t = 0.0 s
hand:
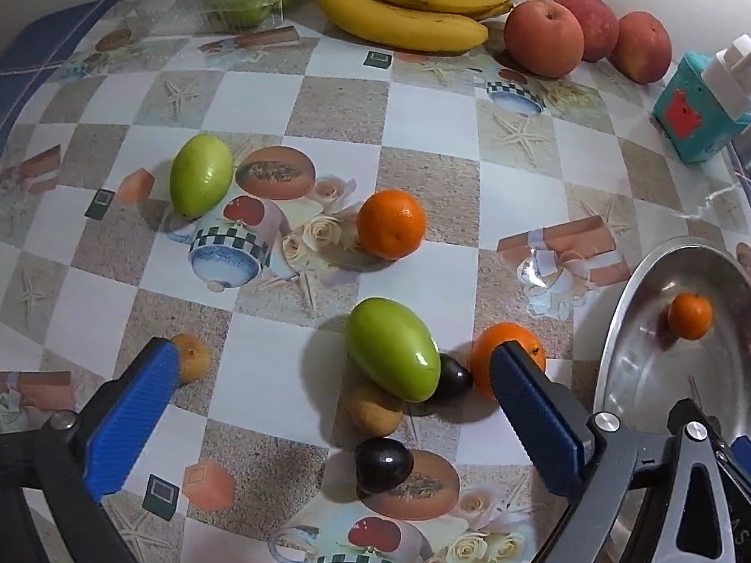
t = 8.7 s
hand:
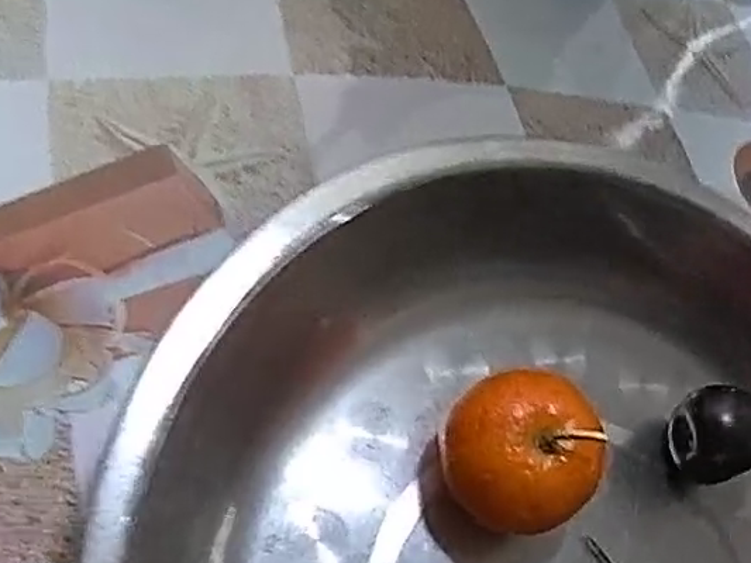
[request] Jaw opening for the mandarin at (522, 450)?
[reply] 37 mm
